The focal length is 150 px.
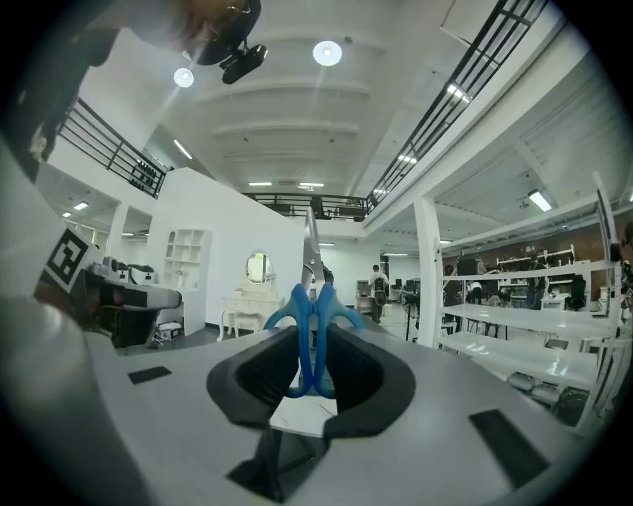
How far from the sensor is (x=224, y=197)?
107.86 inches

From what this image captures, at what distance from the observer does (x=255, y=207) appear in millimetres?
2749

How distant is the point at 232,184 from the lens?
6.887 meters

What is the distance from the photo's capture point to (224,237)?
104.04 inches

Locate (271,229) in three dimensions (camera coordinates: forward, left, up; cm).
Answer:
(271.8, 83.8, 43.7)

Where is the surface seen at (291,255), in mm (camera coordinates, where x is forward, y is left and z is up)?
(2690, 451, -46)

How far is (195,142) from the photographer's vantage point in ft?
12.687

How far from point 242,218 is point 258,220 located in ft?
1.102

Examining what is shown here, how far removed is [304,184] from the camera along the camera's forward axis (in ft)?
23.256

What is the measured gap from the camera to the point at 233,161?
18.936ft

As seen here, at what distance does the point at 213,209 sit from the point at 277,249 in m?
1.655

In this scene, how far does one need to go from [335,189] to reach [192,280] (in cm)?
735.7

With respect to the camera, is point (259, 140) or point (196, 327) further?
point (259, 140)

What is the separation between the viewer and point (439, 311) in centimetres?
167.7

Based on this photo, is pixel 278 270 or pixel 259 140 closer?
pixel 278 270

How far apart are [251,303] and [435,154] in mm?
3285

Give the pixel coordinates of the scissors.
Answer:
(311, 326)

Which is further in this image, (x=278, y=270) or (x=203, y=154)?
(x=203, y=154)
